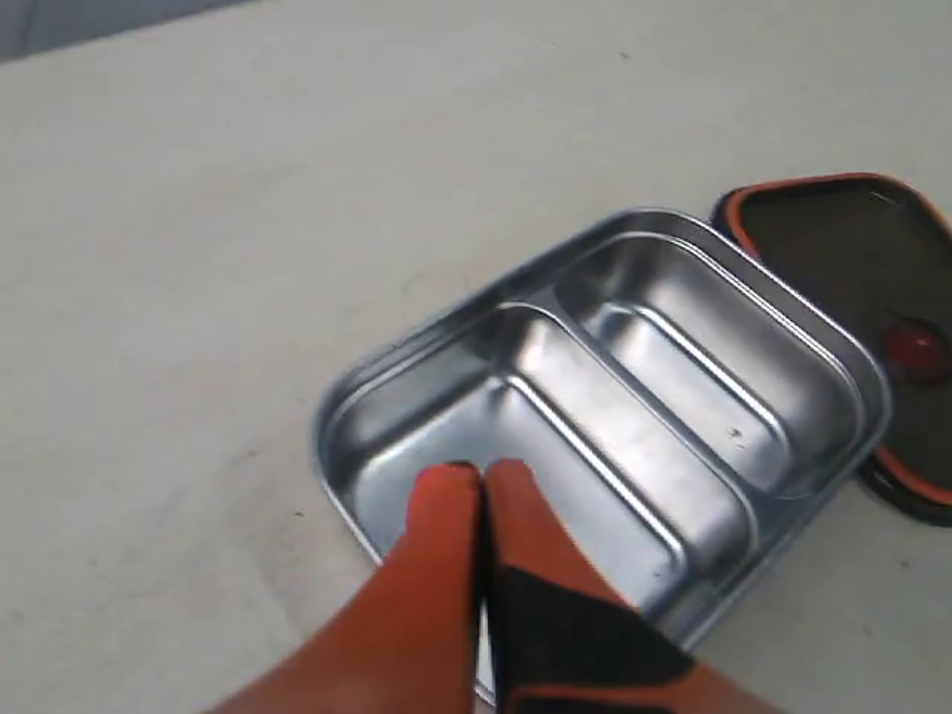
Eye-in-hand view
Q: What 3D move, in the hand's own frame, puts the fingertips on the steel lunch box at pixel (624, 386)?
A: Right by 6.2 cm, down by 6.2 cm and forward by 18.0 cm.
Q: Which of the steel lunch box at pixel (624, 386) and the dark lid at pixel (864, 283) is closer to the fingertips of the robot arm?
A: The steel lunch box.
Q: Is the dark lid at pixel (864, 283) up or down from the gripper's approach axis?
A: Down.
